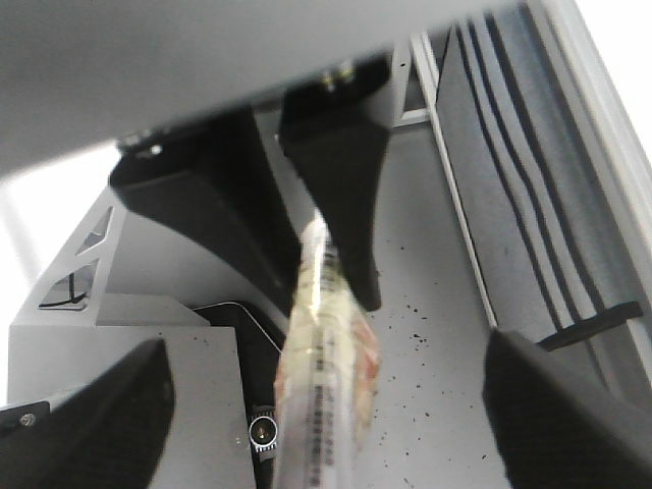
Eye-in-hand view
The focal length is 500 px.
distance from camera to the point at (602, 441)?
The estimated depth of the point at (602, 441) from the camera is 7 centimeters.
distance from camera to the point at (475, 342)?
The estimated depth of the point at (475, 342) from the camera is 104 centimeters.
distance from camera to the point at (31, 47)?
The estimated depth of the point at (31, 47) from the camera is 5 centimeters.
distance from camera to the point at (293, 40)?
The estimated depth of the point at (293, 40) from the camera is 6 centimeters.
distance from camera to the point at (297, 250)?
The estimated depth of the point at (297, 250) from the camera is 15 centimeters.
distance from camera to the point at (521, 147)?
The estimated depth of the point at (521, 147) from the camera is 47 centimeters.
